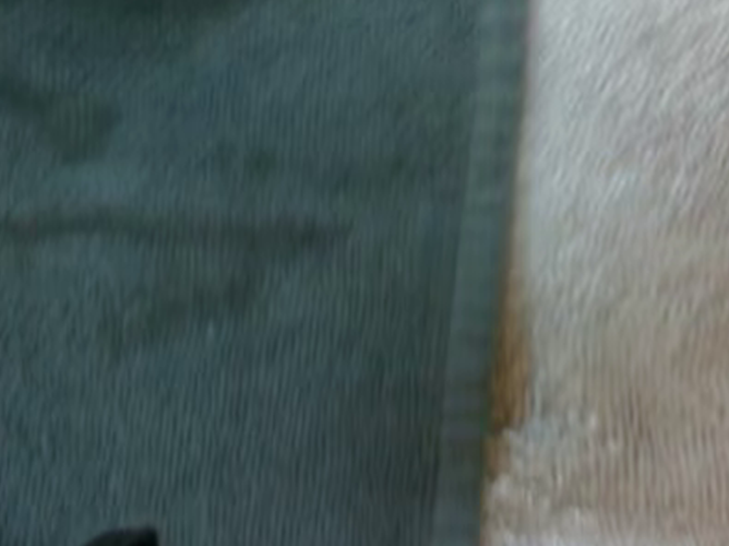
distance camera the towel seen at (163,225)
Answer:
Roughly 29.5 centimetres.
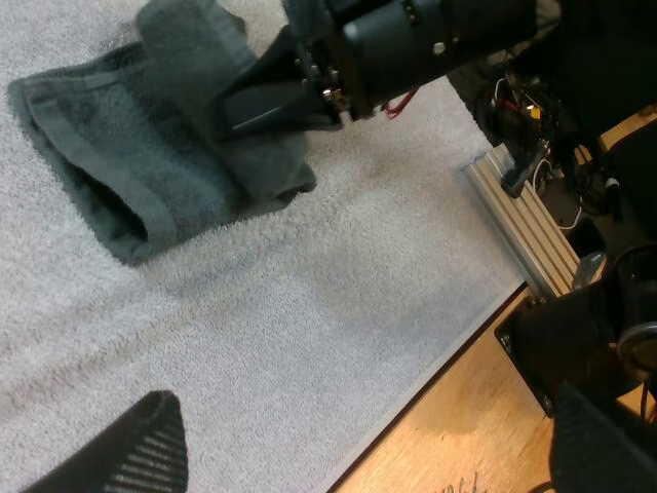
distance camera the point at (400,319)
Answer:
Roughly 47.8 centimetres.
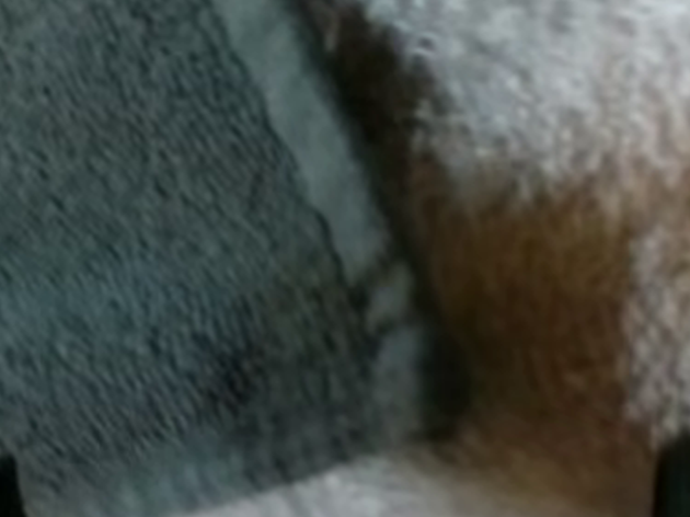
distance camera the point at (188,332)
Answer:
Roughly 15.2 centimetres.
